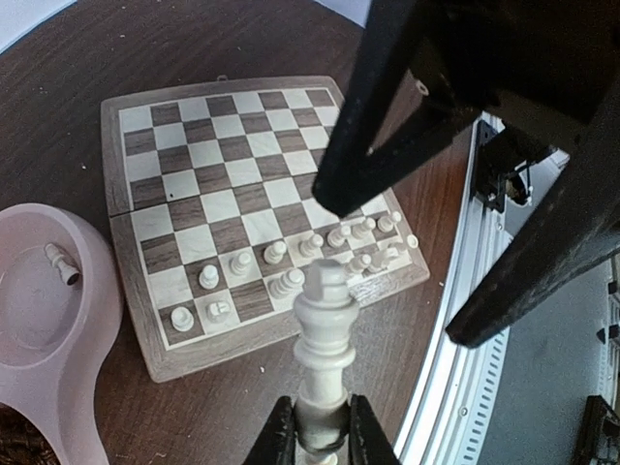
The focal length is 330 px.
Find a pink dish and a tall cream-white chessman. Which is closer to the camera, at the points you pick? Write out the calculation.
Pink dish: pixel (52, 325), depth ≈ 20.6 cm
Tall cream-white chessman: pixel (325, 309), depth ≈ 7.5 cm
Compare the depths: 7.5 < 20.6
Closer to the camera: tall cream-white chessman
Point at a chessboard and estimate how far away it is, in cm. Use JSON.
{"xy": [211, 164], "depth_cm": 29.2}
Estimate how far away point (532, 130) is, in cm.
10.0
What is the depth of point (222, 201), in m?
0.284
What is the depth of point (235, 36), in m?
0.404
